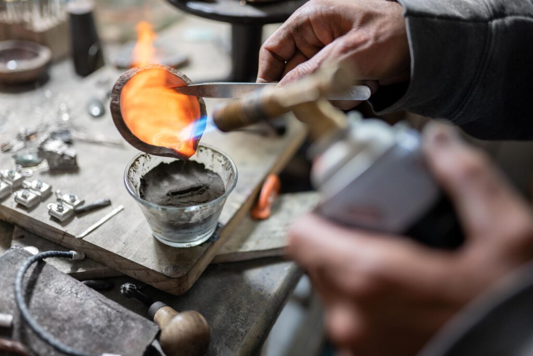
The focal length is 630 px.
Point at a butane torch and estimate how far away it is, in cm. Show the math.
Pixel: (357, 161)
Edges: (264, 90), (462, 240)
Apparent span = sqrt((462 - 264)^2 + (240 - 90)^2) = 248 px
Physical span ≈ 12.3 cm
Depth = focal length * physical span / apparent span = 630 * 12.3 / 248 = 31.2 cm
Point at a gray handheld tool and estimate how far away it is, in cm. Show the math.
Pixel: (257, 86)
Edges: (174, 88), (370, 93)
Apparent span = sqrt((370 - 174)^2 + (93 - 88)^2) = 196 px
Physical span ≈ 14.8 cm
Depth = focal length * physical span / apparent span = 630 * 14.8 / 196 = 47.6 cm
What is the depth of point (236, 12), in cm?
63.6
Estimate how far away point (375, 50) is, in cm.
45.9
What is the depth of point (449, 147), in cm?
30.8
